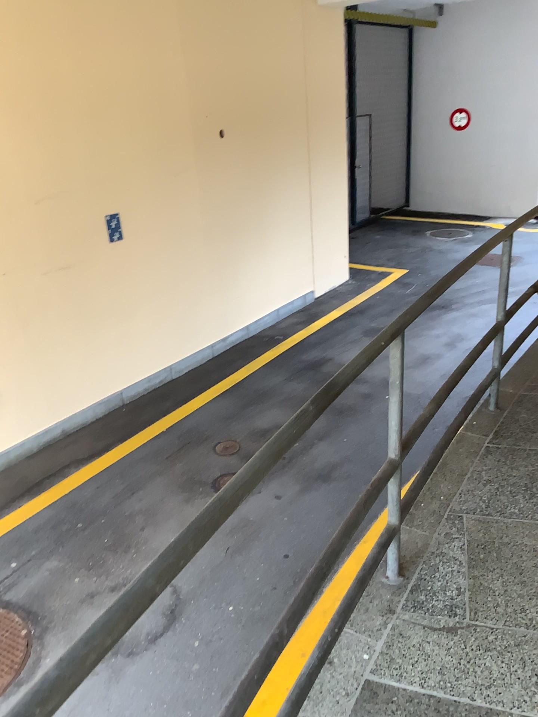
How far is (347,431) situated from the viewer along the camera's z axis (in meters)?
4.63

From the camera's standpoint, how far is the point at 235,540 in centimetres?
363

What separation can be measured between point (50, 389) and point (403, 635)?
148 inches

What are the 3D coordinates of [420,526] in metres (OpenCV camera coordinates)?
(0.59, 0.67, 2.29)

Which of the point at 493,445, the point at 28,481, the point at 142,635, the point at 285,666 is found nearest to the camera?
the point at 285,666

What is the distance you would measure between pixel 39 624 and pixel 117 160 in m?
3.49

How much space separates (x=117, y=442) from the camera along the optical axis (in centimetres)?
486

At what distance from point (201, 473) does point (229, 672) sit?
1703 millimetres

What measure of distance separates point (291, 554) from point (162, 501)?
3.51 ft

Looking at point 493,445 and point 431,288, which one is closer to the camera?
point 431,288

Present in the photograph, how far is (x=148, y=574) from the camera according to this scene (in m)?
0.80

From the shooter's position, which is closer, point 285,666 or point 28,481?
point 285,666

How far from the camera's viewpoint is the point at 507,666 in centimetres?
170

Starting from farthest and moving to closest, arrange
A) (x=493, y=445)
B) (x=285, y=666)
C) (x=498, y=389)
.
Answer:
(x=498, y=389), (x=493, y=445), (x=285, y=666)

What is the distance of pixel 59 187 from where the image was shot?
179 inches

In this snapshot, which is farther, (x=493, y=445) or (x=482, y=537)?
(x=493, y=445)

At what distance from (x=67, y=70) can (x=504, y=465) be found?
4.03 m

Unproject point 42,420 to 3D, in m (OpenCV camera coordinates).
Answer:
(-1.83, 0.56, 4.83)

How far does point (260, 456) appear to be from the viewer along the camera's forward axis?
1.01 meters

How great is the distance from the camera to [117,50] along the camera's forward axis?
4.70 m

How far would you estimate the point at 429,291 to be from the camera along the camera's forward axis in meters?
1.95

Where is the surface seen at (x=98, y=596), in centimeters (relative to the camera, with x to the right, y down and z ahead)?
(-94, 137, 331)

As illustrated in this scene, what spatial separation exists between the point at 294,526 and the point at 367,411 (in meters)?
1.52
